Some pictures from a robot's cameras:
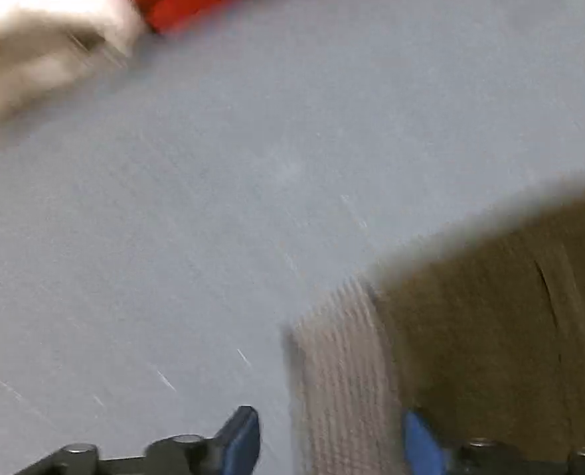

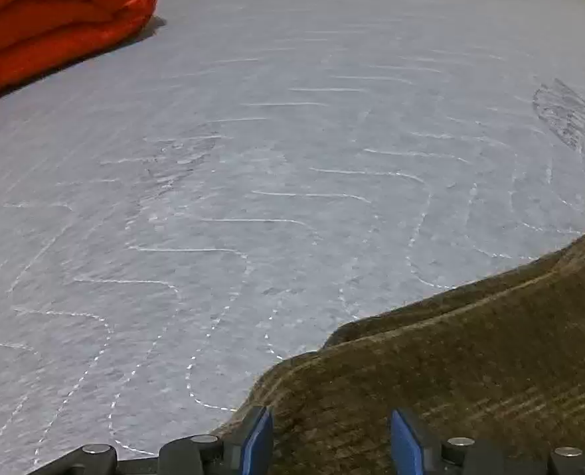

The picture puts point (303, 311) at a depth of 0.30 m.
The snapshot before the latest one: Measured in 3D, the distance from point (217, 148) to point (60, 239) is 0.19 m.
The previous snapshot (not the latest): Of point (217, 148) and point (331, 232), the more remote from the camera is point (217, 148).
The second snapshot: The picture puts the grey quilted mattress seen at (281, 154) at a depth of 0.43 m.
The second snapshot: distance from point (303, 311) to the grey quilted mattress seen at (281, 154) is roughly 0.18 m
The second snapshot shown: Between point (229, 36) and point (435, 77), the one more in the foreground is point (435, 77).
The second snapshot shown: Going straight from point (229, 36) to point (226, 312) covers 0.50 m.
